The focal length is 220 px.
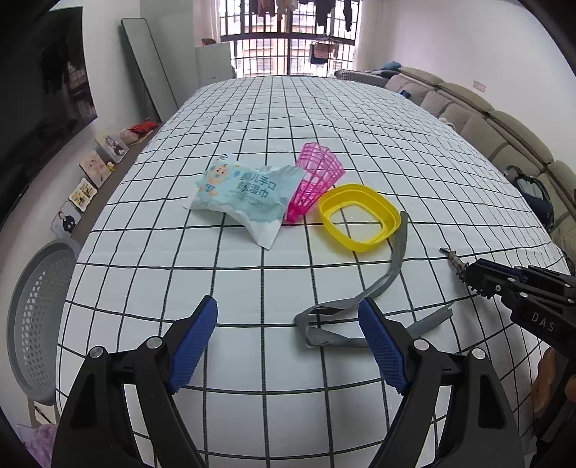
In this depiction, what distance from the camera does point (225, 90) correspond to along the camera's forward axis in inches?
23.03

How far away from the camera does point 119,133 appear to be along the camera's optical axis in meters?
1.060

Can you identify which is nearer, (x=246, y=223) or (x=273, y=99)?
(x=246, y=223)

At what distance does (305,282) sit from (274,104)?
0.462 meters

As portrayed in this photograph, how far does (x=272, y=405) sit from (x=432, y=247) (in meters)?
0.200

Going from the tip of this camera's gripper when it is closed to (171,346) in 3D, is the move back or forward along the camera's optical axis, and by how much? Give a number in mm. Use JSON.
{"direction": "back", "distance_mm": 61}

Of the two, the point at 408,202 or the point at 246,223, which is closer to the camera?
the point at 246,223

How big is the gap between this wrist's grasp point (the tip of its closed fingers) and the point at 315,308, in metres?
0.025

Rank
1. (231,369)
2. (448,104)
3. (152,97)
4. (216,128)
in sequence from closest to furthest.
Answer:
(231,369)
(216,128)
(152,97)
(448,104)

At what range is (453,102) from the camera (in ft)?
4.647

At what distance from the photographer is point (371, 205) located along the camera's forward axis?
8.52 inches

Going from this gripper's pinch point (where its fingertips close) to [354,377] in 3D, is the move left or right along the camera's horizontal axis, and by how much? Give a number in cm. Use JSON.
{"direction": "right", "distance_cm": 4.3}

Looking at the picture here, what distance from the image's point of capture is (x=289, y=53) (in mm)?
2735

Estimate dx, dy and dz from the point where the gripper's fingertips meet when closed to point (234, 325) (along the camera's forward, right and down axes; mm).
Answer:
(11, -37, 24)

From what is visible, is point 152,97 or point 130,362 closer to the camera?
point 130,362

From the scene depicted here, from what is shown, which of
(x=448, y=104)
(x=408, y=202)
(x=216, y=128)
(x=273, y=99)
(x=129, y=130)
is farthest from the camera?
(x=448, y=104)

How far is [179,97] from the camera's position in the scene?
5.269ft

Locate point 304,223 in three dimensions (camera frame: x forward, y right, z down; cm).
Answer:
(20.4, 1.5, -1.6)

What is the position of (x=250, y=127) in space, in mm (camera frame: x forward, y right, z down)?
(351, -67, -200)

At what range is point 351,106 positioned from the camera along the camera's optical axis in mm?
484

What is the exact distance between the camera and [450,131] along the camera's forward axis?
0.488 meters

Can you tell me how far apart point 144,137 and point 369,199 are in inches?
64.33

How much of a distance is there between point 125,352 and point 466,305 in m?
0.247

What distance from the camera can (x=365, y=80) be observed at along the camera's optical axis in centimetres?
221.1

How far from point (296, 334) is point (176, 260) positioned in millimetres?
117

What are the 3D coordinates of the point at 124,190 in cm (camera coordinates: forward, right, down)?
(23.5, -22.3, -6.9)

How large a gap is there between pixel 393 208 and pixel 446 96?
2.505 m
